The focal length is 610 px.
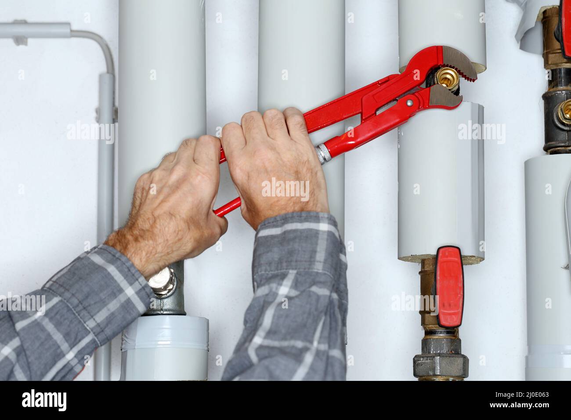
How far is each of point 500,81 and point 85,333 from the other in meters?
0.65

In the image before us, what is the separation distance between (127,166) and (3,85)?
0.28m

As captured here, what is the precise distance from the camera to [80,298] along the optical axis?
2.05 feet

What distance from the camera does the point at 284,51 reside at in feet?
2.50

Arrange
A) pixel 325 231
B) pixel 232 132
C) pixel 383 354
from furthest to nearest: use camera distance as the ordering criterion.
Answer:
pixel 383 354, pixel 232 132, pixel 325 231

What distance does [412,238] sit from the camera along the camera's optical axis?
0.76 metres

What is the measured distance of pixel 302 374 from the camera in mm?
500

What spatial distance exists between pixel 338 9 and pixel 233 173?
0.28 meters

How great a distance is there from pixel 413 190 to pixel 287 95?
197mm

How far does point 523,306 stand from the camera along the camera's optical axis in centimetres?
85

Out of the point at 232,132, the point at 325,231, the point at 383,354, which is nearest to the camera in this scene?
the point at 325,231

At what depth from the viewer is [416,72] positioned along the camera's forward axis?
75cm

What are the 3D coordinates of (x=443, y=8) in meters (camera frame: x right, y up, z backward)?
(0.20, 0.25, -0.77)

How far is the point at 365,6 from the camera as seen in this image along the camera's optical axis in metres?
0.90

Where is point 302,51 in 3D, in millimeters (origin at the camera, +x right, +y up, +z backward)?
(22, 197, -758)

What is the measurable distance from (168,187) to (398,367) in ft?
1.32

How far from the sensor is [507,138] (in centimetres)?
87

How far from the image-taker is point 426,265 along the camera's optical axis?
0.77 metres

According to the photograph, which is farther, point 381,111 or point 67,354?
point 381,111

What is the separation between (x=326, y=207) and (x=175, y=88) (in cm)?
27

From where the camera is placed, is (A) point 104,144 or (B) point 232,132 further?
(A) point 104,144

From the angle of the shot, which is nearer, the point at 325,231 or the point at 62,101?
the point at 325,231
